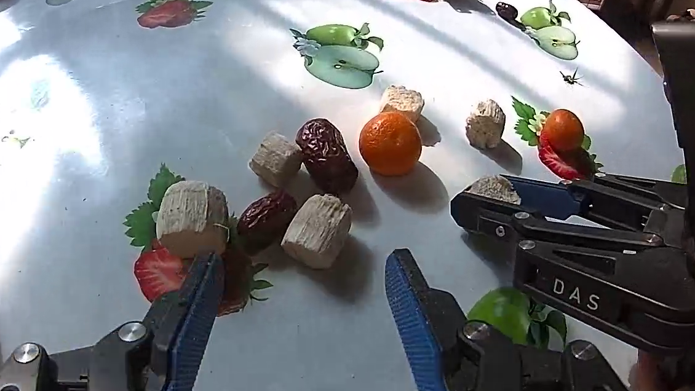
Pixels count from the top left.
**Question:** What's the grasp width for the pale rough chunk at (314, 238)?
**Answer:** Roughly 26 mm.

**Question:** Guess how far the pale rough chunk at (314, 238) is from the lens.
**Answer:** About 164 mm from the camera.

**Question:** How far should the jaws open to grab the dark date at (328, 161)?
**Answer:** It's about 23 mm across.

**Question:** Distance of the dark date at (328, 161) from the lens?
**Answer:** About 197 mm.

**Question:** Report the longest visible dimension of the dark date at (328, 161).
**Answer:** Roughly 44 mm.

